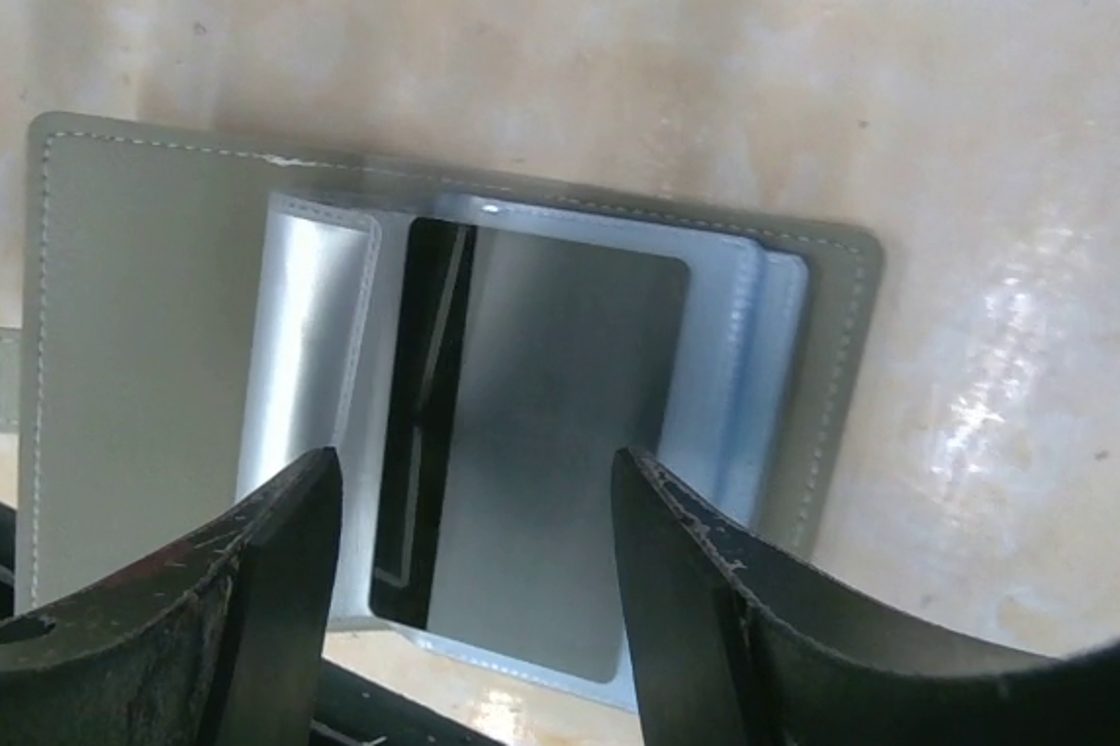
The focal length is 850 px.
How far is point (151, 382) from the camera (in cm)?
16.1
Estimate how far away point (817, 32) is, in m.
0.15
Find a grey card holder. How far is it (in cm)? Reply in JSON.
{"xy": [251, 271], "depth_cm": 15.6}
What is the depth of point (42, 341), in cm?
16.1
